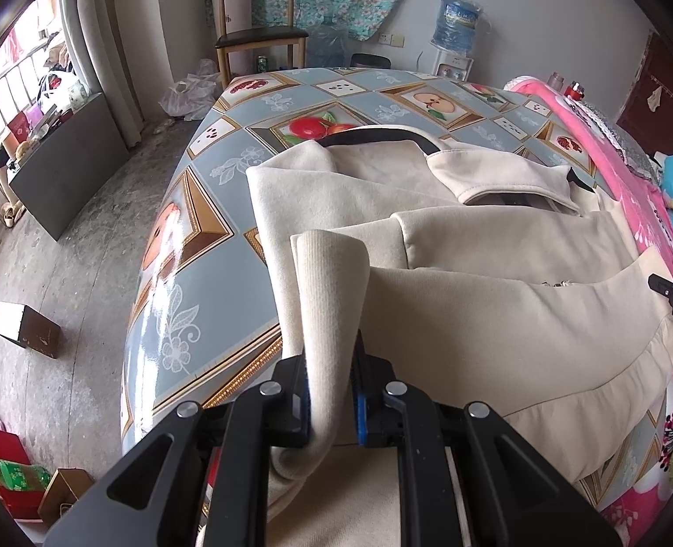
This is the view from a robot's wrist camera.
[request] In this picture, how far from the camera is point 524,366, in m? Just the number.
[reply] 0.126
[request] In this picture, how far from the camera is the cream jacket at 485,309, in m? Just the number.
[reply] 0.141
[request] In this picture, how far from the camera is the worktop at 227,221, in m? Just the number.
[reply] 0.190
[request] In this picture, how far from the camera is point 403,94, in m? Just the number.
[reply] 0.337
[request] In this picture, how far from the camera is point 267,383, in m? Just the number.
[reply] 0.080
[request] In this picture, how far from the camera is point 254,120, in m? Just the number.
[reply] 0.267
